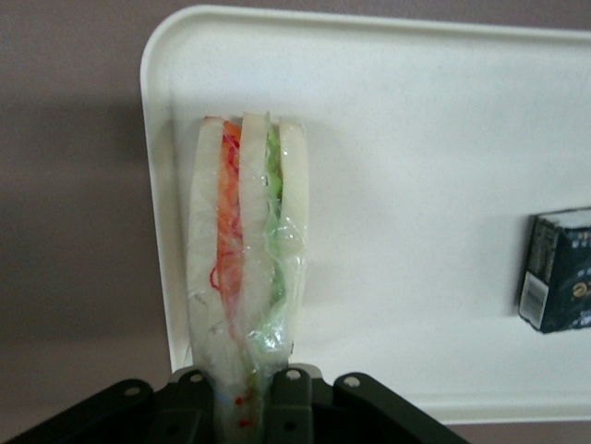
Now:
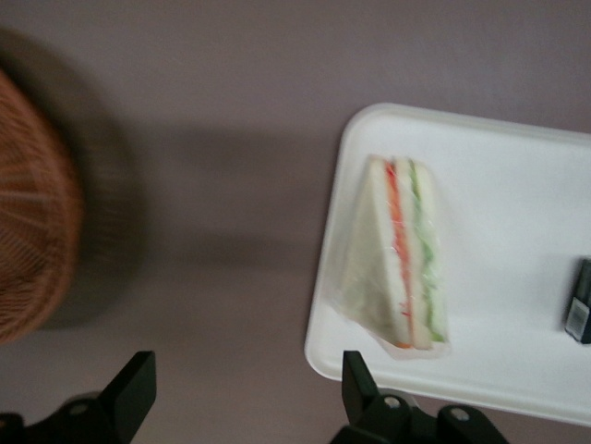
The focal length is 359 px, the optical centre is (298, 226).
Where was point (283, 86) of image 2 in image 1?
out of view
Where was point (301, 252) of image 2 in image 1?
[134, 267]
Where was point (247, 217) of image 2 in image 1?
[33, 227]
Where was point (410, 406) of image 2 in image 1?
on the gripper
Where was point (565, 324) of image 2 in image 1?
[519, 307]
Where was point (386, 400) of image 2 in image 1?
on the gripper
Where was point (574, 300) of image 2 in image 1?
[527, 275]
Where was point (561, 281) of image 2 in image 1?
[509, 251]
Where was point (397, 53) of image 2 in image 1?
out of view
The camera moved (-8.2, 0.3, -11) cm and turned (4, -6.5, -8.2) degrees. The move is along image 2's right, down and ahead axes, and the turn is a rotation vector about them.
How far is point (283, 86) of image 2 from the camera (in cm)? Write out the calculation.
Match in image 1: out of view, so can't triangulate
Depth by eye ≈ 29.4 cm
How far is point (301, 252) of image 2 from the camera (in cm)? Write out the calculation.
Match in image 1: (134, 267)
Lens distortion: small
With the camera's turn undone = (134, 267) rotated by (-4, 6.5, 8.2) degrees = (174, 270)
Parallax in x = 174 - 301 = -127 px
Pixels from centre = 174 - 298 = -124 px
Depth = (focal length · move right - pixels from centre · move ahead) / parallax = (359 · (-8.2) - (-124) · (-11)) / (-127) = (-2943.8 - 1364) / (-127) = -4307.8 / (-127) = 33.9 cm
